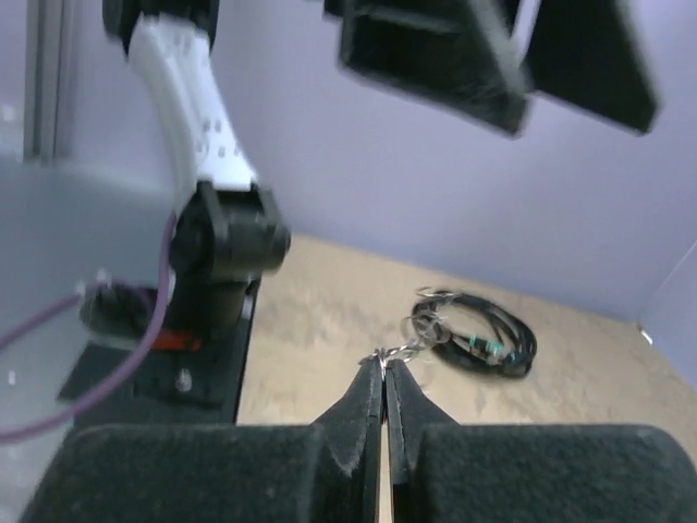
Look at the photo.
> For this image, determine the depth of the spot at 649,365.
74.1 cm
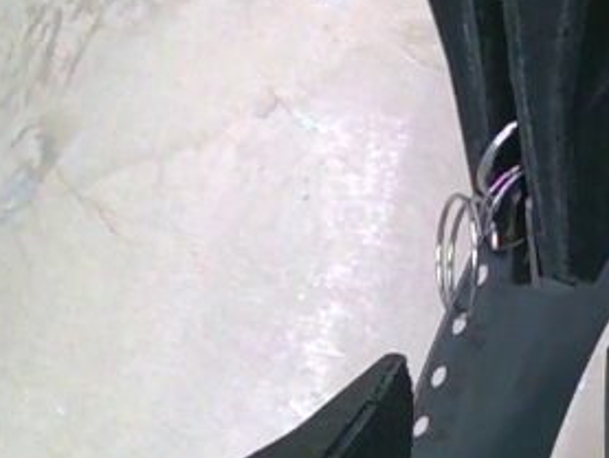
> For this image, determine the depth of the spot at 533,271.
16.9 cm
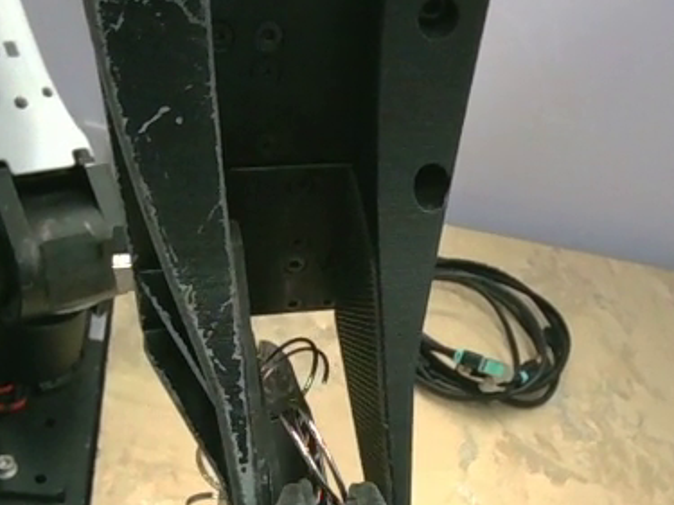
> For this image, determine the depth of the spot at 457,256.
76.0 cm
